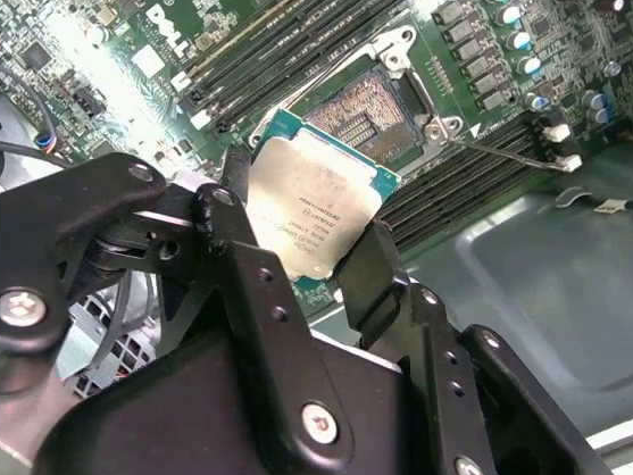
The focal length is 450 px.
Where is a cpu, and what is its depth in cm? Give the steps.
Location: (307, 214)
Endpoints: (250, 170), (359, 235)
Span in pixels = √((359 − 250)² + (235 − 170)²) = 127 px
Physical span ≈ 4.2 cm
Depth = focal length × physical span ÷ span in pixels = 450 × 4.2 ÷ 127 = 14.9 cm
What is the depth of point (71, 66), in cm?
23.6
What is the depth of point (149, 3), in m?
0.223
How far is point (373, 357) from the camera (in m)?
0.094
